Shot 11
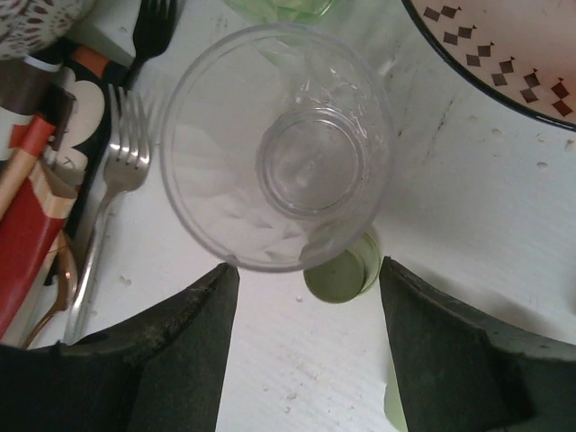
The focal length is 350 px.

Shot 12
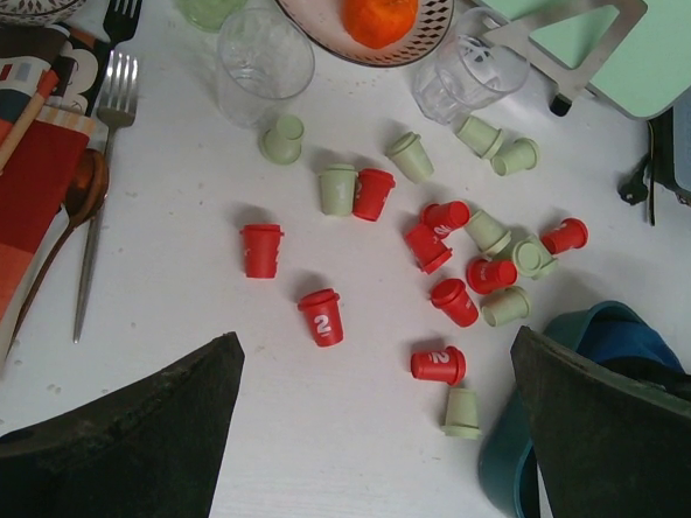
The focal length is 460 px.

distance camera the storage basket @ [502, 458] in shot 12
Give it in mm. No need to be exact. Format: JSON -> {"value_mm": 412}
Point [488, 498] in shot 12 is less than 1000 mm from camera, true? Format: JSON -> {"value": true}
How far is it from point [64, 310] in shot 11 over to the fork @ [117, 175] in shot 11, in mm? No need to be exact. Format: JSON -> {"value_mm": 88}
